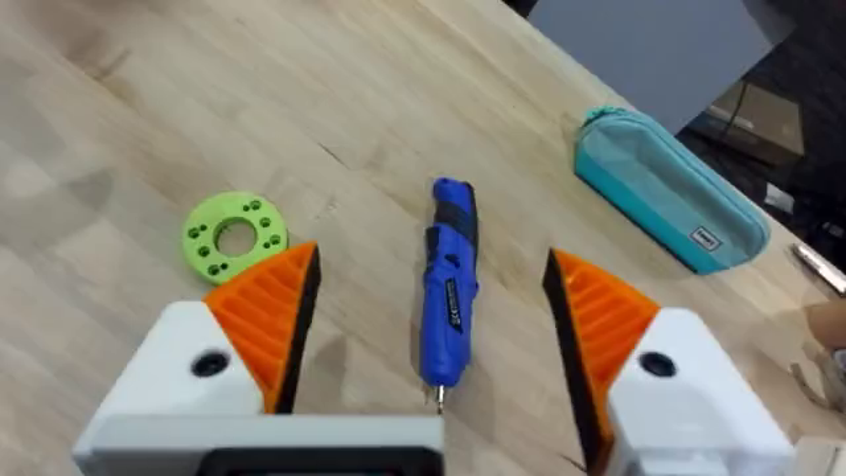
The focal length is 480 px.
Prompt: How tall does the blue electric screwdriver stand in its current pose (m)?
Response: 0.045 m

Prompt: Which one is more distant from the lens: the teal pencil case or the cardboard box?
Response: the cardboard box

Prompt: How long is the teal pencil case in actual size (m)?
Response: 0.215 m

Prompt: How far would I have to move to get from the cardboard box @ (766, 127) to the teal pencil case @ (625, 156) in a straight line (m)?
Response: 1.889 m

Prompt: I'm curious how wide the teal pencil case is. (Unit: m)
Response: 0.089 m

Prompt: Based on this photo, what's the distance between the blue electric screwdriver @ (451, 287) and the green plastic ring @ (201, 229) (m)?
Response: 0.218 m

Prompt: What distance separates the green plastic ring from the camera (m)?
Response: 0.410 m

